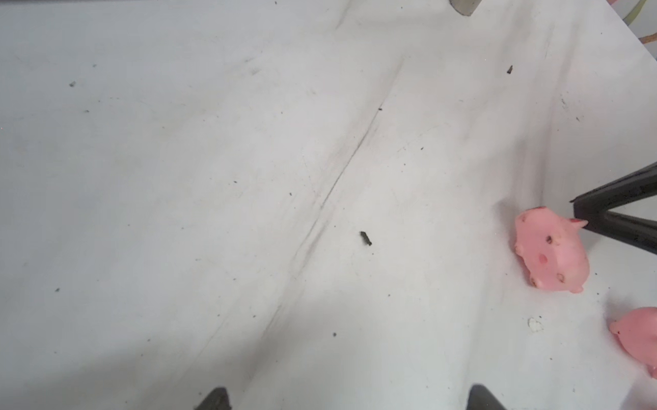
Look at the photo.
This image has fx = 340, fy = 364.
Is it pixel (414, 119) or pixel (224, 274) that's closer to the camera?

pixel (224, 274)

quick check: pixel (409, 373) or pixel (396, 132) closer to cam?

pixel (409, 373)

How far away does pixel (103, 183) sit from the point where this was shot?

about 14.1 cm

is pixel (185, 145) nearer to camera compared to pixel (31, 180)
Reply YES or NO.

NO

